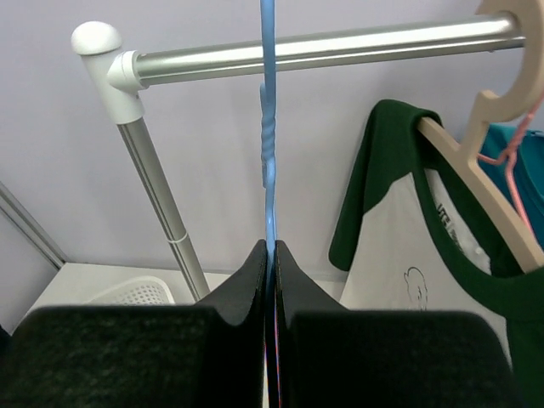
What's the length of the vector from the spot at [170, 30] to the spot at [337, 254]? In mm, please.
Around 432 mm
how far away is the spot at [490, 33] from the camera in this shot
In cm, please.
Around 18.7 cm
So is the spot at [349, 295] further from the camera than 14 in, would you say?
Yes
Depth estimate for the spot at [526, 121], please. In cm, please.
Around 20.8 cm
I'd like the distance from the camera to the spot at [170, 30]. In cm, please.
Around 42.9 cm
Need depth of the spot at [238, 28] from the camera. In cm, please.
Around 41.5 cm
